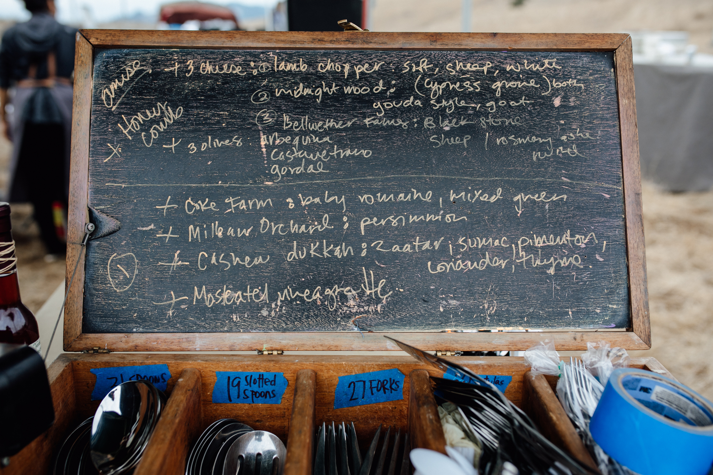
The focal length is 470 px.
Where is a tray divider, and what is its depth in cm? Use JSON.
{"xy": [552, 417], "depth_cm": 42.1}
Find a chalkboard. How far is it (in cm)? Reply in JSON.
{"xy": [356, 193], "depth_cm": 50.6}
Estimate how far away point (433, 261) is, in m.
0.503
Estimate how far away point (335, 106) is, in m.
0.509
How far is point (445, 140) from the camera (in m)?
0.509
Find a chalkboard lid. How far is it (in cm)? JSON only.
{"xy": [350, 337], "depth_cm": 48.9}
